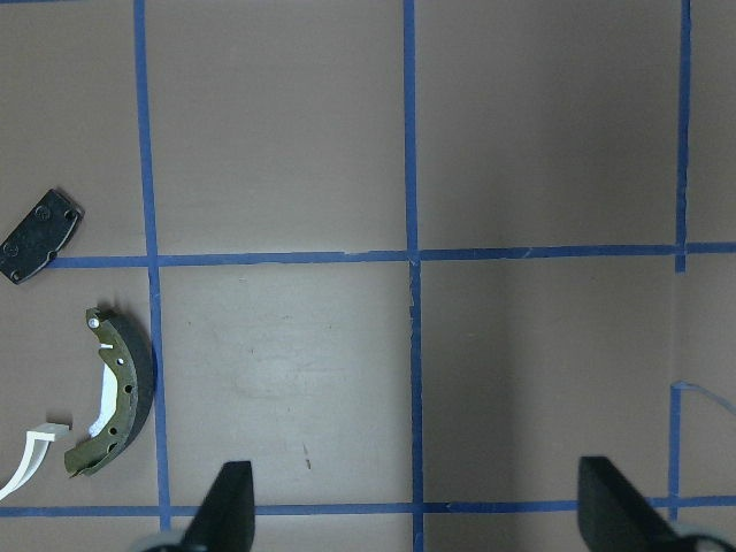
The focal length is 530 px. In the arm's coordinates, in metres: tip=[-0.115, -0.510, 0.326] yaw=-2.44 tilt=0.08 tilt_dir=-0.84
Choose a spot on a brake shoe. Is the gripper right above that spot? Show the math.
Brake shoe: pixel (115, 397)
Going straight down, the gripper lands at: (388, 330)
Error right in the picture ≈ -0.249 m
Error up in the picture ≈ -0.055 m
Picture right, in the arm's axes = (cos(yaw), sin(yaw)) = (cos(-2.44), sin(-2.44)) = (-0.764, -0.645)
Picture up, in the arm's axes = (-sin(yaw), cos(yaw)) = (0.645, -0.764)
Move = error right * picture right + error up * picture up = -0.249 * (-0.764, -0.645) + (-0.055) * (0.645, -0.764) = (0.155, 0.203) m
Target = tip + move = (-0.115, -0.510) + (0.155, 0.203) = (0.040, -0.307) m
Length of the move = sqrt(0.155^2 + 0.203^2) = 0.255 m
Lined up (within 0.02 m)? 0.255 >= 0.02, so no
